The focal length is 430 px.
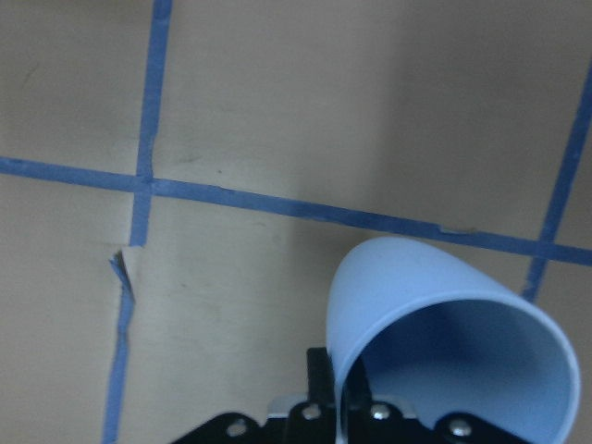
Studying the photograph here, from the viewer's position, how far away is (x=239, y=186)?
0.25 metres

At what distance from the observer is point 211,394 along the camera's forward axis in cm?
27.8

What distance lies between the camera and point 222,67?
0.24 metres

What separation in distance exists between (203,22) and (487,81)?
0.529 feet

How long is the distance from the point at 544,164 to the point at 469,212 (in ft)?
0.17

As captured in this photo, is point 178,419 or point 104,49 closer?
point 104,49

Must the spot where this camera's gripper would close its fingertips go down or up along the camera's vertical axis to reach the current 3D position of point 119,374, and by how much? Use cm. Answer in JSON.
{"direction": "down", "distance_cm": 3.9}

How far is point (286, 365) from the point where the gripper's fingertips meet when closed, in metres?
0.12

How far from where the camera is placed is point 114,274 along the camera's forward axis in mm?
262

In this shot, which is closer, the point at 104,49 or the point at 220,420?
the point at 220,420

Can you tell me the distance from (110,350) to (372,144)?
8.11 inches

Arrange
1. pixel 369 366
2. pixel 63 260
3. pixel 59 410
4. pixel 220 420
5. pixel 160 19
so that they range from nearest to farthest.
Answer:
1. pixel 220 420
2. pixel 369 366
3. pixel 160 19
4. pixel 63 260
5. pixel 59 410

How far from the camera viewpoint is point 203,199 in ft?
0.83

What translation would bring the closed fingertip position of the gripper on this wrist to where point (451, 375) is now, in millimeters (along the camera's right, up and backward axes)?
(55, -9, -27)

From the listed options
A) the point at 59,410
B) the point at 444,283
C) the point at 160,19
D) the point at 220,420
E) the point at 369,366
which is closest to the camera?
the point at 220,420

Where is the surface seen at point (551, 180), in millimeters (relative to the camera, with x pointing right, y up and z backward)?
(148, 25, -251)

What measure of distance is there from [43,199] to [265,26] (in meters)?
0.16

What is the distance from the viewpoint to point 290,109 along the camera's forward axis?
243 mm

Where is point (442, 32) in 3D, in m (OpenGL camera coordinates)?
(0.079, 0.105, -0.235)

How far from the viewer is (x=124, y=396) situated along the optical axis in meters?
0.28

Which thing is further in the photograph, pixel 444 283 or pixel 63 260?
pixel 63 260

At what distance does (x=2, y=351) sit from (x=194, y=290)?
5.17 inches

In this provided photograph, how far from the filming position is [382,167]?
250mm

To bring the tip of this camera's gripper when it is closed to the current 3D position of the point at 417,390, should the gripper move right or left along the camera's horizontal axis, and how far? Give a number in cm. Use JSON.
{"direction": "right", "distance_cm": 4.0}

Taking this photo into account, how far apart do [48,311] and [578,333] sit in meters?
0.33

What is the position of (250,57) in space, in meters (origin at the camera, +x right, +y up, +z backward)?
(-0.027, 0.092, -0.238)

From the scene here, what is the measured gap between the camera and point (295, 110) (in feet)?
0.80
